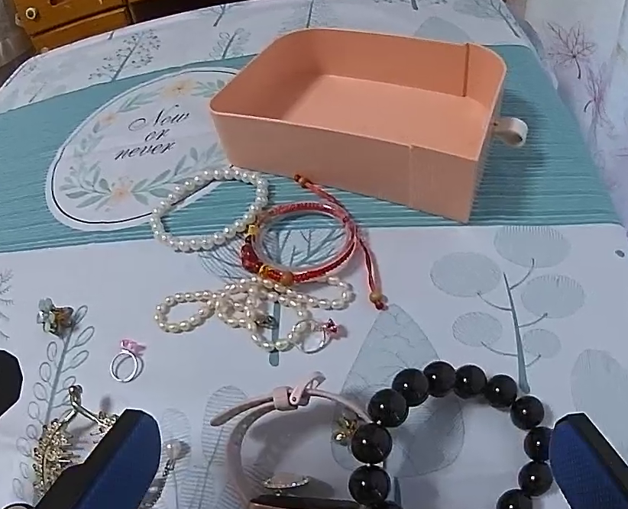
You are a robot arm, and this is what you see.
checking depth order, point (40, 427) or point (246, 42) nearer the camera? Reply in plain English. Point (40, 427) and point (246, 42) differ in depth, and the closer of them is point (40, 427).
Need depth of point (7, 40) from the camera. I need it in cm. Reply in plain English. Measured from the camera, point (7, 40) is 102.8 centimeters away.
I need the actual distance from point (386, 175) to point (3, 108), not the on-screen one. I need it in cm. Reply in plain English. Measured in 3D, the distance from point (386, 175) to point (3, 108) is 52.2 centimeters.
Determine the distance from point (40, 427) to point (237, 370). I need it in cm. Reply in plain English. Point (40, 427) and point (237, 370) sit about 12.5 centimeters from each other.
